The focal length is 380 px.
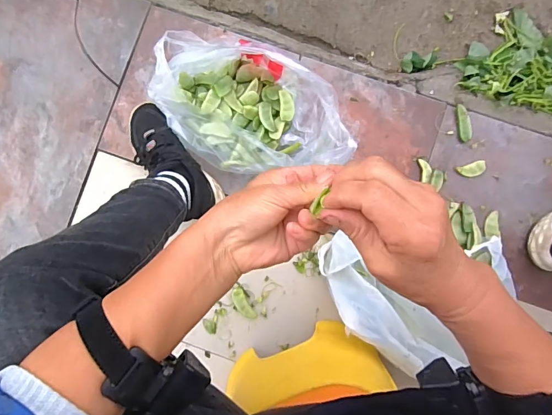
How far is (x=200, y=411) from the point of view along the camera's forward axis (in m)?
0.369

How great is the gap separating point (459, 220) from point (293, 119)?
349 millimetres

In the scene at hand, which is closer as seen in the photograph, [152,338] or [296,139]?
[152,338]

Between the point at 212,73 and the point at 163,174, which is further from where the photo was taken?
the point at 212,73

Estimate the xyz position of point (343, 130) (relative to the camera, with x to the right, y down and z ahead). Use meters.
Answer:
(0.103, -0.120, 0.591)

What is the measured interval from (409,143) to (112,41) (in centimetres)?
58.8

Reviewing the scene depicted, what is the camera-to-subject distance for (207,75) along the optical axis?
65.9 centimetres

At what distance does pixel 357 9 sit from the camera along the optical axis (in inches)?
31.35

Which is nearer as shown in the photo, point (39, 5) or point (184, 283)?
point (184, 283)

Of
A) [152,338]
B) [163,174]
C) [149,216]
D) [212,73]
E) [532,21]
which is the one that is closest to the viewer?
[152,338]

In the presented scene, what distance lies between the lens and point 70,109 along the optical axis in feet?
2.256

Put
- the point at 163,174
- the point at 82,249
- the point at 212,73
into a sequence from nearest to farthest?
the point at 82,249
the point at 163,174
the point at 212,73

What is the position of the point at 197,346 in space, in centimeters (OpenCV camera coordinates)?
(-14.0, 24.3, 69.8)

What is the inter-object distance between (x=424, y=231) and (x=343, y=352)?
437 mm

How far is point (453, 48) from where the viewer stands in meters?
0.801

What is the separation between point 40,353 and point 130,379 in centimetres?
6.3

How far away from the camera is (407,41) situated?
0.802 meters

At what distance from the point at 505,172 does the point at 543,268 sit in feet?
0.579

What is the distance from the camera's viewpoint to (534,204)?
0.728 metres

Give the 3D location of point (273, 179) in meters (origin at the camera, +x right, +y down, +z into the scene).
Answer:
(-0.003, -0.025, 0.330)

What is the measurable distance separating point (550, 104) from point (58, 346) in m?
0.917

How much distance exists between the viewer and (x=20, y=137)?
0.679 meters

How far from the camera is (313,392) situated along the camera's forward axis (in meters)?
0.537
